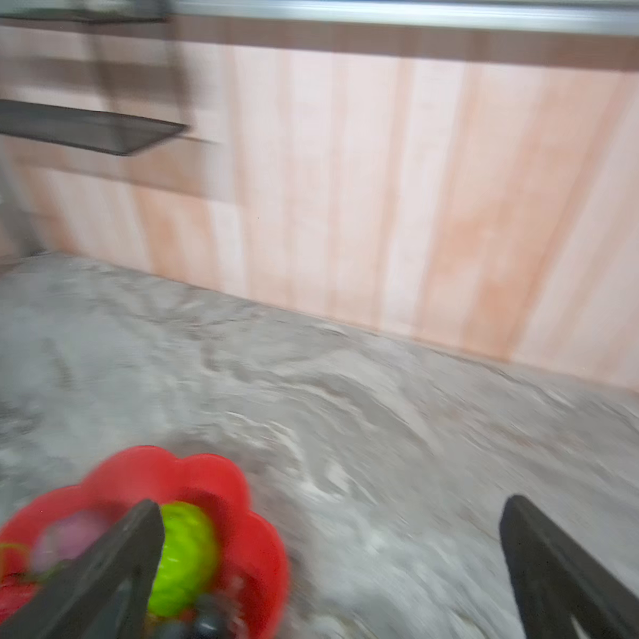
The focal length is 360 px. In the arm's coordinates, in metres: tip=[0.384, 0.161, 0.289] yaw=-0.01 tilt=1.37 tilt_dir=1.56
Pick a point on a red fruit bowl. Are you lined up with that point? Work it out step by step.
Red fruit bowl: pixel (142, 473)
Where the gripper would land, going straight down: below the image
Offset right in the image ≈ -0.178 m
Offset up in the image ≈ 0.140 m
Image right, in the arm's axes = (cos(yaw), sin(yaw)) = (cos(-0.01), sin(-0.01)) = (1.000, -0.010)
Image up, in the arm's axes = (-sin(yaw), cos(yaw)) = (0.010, 1.000)
Move = offset right × image right + offset up × image up = -0.178 × (1.000, -0.010) + 0.140 × (0.010, 1.000) = (-0.177, 0.142) m
New position = tip + move = (0.384, 0.161) + (-0.177, 0.142) = (0.207, 0.303) m
Length of the move = √((-0.177)² + 0.142²) = 0.227 m
Lined up (within 0.02 m)? 0.227 ≥ 0.02, so no
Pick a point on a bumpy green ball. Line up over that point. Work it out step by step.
Bumpy green ball: pixel (188, 564)
Where the gripper would land, going straight down: below the image
Offset right in the image ≈ -0.105 m
Offset up in the image ≈ 0.061 m
Image right, in the arm's axes = (cos(yaw), sin(yaw)) = (cos(-0.01), sin(-0.01)) = (1.000, -0.010)
Image up, in the arm's axes = (-sin(yaw), cos(yaw)) = (0.010, 1.000)
Move = offset right × image right + offset up × image up = -0.105 × (1.000, -0.010) + 0.061 × (0.010, 1.000) = (-0.104, 0.062) m
New position = tip + move = (0.384, 0.161) + (-0.104, 0.062) = (0.280, 0.223) m
Length of the move = √((-0.104)² + 0.062²) = 0.121 m
Lined up to begin with (within 0.02 m)? 0.121 ≥ 0.02, so no
